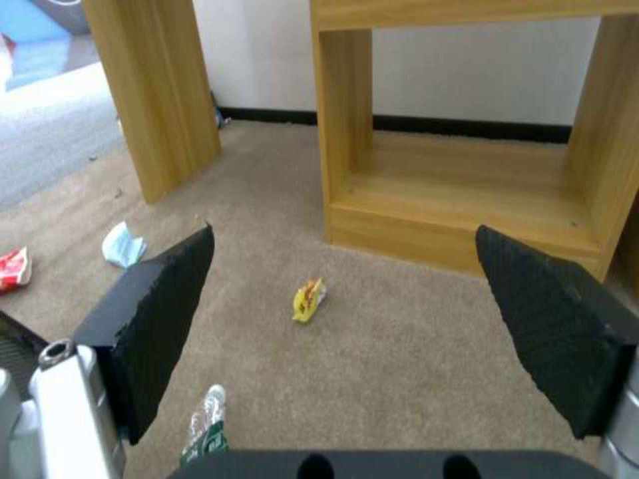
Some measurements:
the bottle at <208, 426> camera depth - 49.0 cm
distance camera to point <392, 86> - 126.1 cm
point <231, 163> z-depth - 126.7 cm
